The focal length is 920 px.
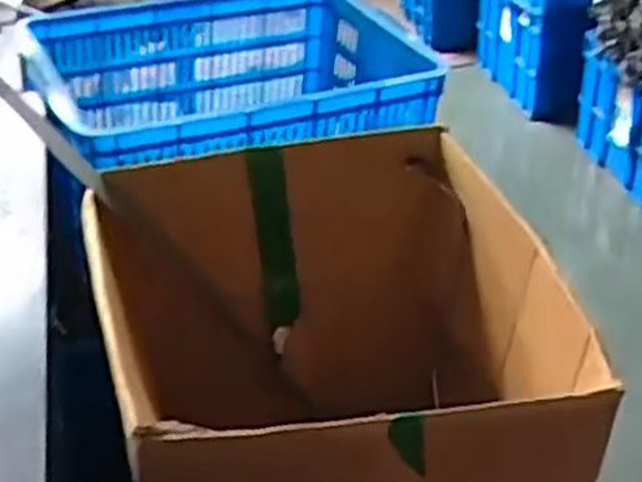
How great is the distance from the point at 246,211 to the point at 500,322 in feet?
1.420

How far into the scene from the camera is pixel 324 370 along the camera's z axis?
1.418 meters

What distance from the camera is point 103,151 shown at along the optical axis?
1281mm

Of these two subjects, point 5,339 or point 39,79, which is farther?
point 39,79

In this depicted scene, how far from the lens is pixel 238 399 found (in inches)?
54.95

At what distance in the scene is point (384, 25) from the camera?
5.928ft

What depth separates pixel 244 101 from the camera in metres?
2.048

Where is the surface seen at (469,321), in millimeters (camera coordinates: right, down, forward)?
(221, 120, 1401)

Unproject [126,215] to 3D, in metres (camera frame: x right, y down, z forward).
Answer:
(-0.256, -0.034, 1.204)

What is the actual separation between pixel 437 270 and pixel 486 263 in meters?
0.072

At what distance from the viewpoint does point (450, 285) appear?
136.4 centimetres

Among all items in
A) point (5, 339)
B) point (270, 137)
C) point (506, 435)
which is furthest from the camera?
point (270, 137)

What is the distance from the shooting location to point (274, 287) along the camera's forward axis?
133.7 cm

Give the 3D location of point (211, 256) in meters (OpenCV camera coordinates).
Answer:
(-0.153, 0.022, 1.281)

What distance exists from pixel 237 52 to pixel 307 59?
0.179 meters

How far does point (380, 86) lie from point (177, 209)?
1.244ft

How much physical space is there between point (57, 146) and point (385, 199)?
0.441m

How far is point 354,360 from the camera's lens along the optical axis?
4.651ft

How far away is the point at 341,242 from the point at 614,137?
4.807ft

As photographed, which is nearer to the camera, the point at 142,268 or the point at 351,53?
the point at 142,268

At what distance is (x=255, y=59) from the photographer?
76.82 inches

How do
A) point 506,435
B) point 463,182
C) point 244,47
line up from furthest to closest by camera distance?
1. point 244,47
2. point 463,182
3. point 506,435
